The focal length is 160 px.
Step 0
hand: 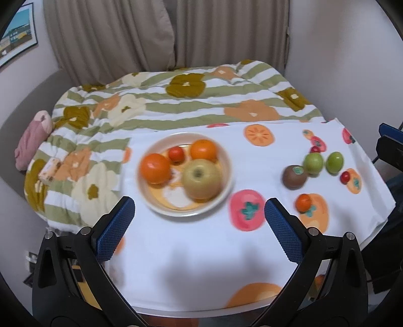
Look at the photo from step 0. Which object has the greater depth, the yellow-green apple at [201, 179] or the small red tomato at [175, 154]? The small red tomato
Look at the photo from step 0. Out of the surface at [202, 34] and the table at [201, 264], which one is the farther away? The surface at [202, 34]
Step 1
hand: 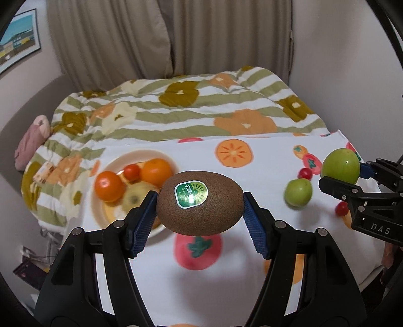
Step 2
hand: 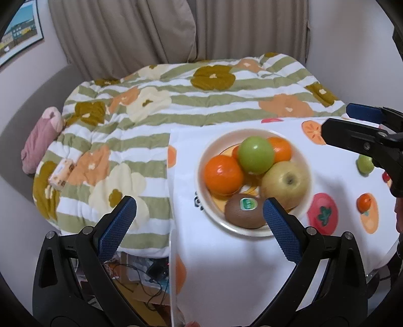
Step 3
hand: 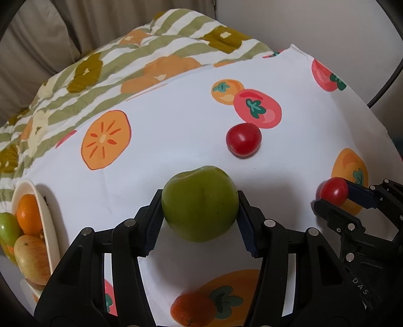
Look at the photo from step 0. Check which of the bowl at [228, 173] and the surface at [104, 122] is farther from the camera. The surface at [104, 122]
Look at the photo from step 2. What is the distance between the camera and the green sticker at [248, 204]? 18.5 centimeters
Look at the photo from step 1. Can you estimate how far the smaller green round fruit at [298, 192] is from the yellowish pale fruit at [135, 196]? 25.3 centimeters
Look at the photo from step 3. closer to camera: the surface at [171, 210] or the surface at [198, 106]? The surface at [171, 210]
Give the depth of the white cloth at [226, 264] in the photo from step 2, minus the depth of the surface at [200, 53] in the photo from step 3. -30.8 centimeters
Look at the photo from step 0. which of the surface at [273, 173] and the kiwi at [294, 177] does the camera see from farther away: The surface at [273, 173]
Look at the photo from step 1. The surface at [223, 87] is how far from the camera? 86.9 centimeters
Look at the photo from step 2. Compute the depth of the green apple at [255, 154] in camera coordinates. 19.5 centimeters
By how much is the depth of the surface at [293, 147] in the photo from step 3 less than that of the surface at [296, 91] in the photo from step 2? 52.0 centimeters
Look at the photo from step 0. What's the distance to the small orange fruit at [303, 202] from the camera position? 23.5 centimeters
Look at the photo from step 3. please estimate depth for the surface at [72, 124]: 44.9 centimeters
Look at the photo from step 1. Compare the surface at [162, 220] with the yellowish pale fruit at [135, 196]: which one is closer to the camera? The surface at [162, 220]
